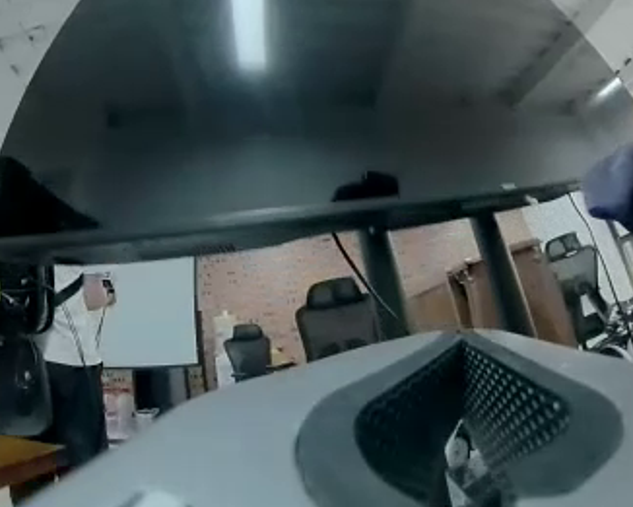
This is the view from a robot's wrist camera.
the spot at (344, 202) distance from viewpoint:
26 centimetres
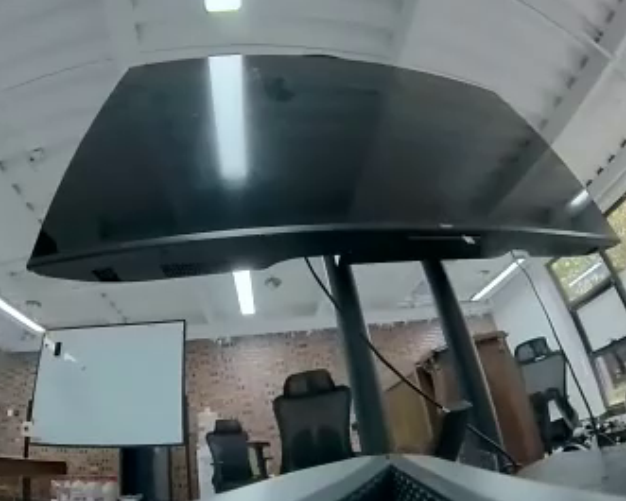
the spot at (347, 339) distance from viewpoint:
43 centimetres
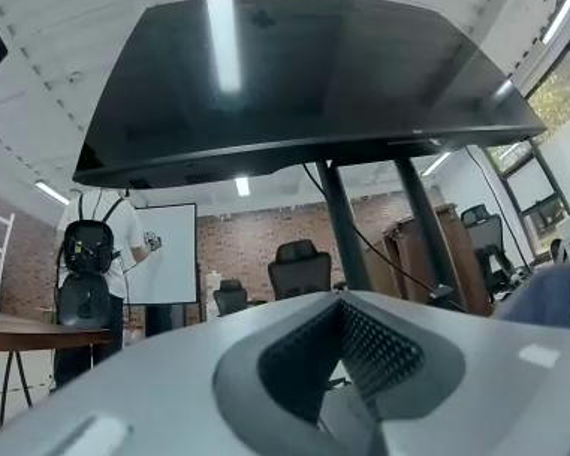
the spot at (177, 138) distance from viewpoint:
31 centimetres
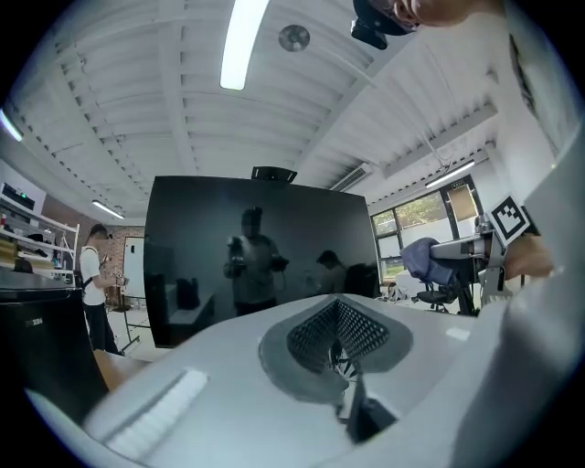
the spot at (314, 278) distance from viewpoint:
57 centimetres
